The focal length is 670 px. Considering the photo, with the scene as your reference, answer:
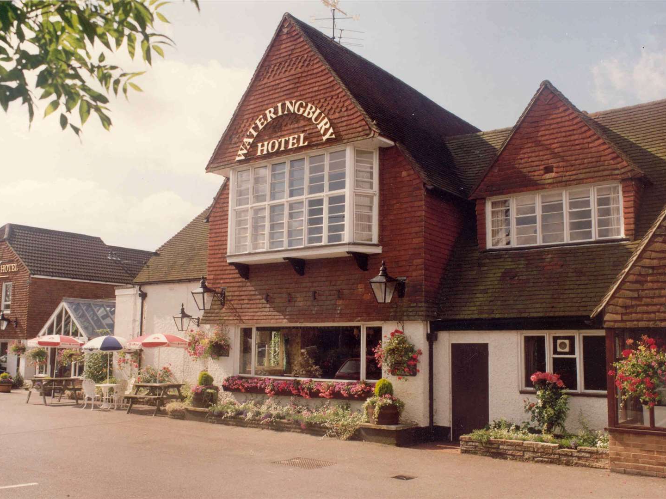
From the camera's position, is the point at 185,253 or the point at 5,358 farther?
the point at 5,358

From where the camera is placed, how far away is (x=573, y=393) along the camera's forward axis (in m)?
13.0

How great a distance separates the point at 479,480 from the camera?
10.2 m

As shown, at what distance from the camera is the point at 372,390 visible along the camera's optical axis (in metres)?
15.4

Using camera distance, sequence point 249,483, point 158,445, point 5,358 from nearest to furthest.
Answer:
point 249,483 < point 158,445 < point 5,358

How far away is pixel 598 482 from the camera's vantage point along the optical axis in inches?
396

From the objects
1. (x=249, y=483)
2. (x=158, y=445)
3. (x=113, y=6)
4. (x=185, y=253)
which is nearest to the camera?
(x=113, y=6)

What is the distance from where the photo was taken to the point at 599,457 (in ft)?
36.6

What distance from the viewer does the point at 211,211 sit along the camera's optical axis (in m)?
19.6

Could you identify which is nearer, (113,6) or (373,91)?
(113,6)

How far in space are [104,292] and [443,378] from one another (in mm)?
25855

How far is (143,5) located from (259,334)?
14.0 m

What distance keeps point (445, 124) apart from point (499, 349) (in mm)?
9931

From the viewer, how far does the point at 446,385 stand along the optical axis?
1489 centimetres

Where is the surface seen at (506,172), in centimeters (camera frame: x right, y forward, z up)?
(414, 1591, 184)

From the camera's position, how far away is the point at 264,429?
16.2m

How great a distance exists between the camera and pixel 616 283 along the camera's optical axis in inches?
440

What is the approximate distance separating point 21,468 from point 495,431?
27.7 ft

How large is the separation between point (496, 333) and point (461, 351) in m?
1.01

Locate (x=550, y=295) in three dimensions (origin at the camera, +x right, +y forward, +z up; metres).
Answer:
(4.50, 13.76, -0.95)

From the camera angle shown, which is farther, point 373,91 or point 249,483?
point 373,91

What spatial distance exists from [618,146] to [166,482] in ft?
40.8

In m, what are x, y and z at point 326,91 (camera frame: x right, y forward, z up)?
(-0.17, 17.19, 4.07)
